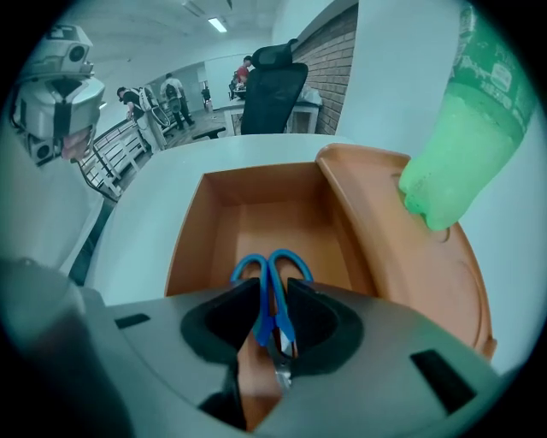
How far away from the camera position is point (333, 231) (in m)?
0.13

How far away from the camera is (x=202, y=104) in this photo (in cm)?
376.6

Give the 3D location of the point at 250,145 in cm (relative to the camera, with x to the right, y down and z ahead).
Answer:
(-5.1, -16.9, 27.7)

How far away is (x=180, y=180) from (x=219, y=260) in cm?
19.1

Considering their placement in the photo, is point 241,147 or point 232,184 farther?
point 241,147

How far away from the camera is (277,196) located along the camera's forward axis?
0.15 m

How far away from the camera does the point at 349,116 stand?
1.007 ft

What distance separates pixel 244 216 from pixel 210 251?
0.05 metres

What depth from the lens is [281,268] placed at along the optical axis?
11.4 cm

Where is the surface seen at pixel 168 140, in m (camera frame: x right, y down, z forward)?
(-2.685, -1.977, 2.494)

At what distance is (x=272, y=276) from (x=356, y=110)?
465 millimetres

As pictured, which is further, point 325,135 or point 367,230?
point 325,135

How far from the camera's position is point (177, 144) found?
2279 mm

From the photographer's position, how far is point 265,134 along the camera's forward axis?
315 millimetres

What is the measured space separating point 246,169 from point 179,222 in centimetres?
12.2

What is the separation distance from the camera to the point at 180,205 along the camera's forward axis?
0.17 metres

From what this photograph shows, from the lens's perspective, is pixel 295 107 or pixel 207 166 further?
pixel 295 107
